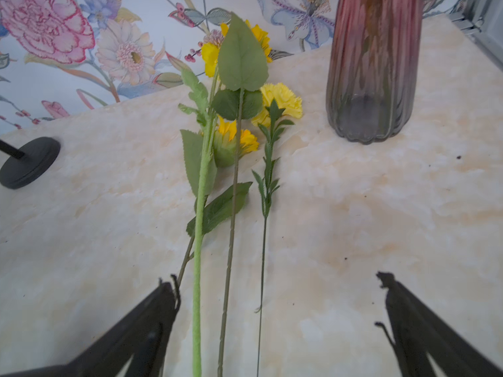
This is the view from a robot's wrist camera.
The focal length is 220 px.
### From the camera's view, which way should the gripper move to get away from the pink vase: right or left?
left

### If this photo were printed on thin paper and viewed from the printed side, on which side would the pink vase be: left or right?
right

